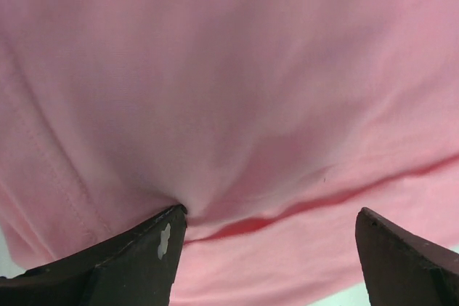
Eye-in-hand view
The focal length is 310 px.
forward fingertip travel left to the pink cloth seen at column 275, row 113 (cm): 3.1
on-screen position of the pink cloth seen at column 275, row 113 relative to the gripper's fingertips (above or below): above
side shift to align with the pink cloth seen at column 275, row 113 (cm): right by 0.4
